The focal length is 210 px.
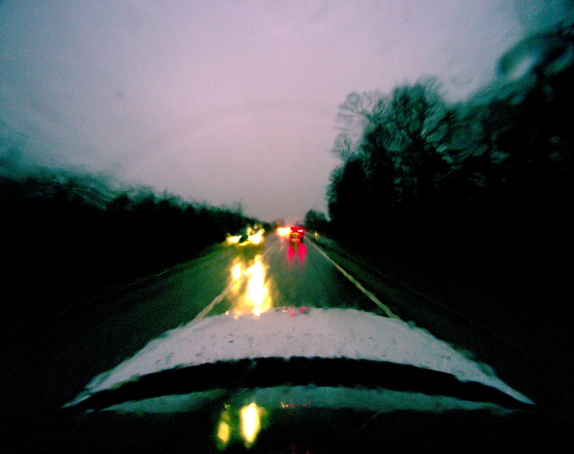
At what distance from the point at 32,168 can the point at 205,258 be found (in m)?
16.8

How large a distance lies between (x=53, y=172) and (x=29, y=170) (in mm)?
1713

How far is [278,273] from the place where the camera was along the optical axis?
6945mm

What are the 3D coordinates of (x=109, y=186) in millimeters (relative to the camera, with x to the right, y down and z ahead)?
(-19820, -4221, 23518)

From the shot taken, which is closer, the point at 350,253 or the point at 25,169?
the point at 350,253

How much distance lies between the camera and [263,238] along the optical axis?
16049 mm

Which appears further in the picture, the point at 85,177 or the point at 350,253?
the point at 85,177

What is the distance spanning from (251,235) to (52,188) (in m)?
9.95

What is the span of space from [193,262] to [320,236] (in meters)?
14.4

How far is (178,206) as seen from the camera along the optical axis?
18046mm

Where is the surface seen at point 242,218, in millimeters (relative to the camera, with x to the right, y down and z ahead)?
(-8572, -1224, 37590)

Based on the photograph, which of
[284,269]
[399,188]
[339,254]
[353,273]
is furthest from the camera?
[399,188]

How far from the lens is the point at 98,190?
21830mm

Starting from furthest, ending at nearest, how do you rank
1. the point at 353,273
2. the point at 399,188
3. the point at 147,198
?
the point at 147,198
the point at 399,188
the point at 353,273

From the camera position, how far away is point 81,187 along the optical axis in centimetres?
1889

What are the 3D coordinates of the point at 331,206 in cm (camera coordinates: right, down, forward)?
(624, -299, 3296)

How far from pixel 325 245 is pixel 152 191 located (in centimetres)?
2475

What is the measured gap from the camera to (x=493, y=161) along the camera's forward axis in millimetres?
12256

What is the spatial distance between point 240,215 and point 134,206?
24.7 meters

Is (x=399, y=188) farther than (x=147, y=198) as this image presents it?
No

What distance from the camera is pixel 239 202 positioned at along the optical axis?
123 feet

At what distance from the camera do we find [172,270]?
8810 mm

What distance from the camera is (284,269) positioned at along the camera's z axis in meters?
7.71
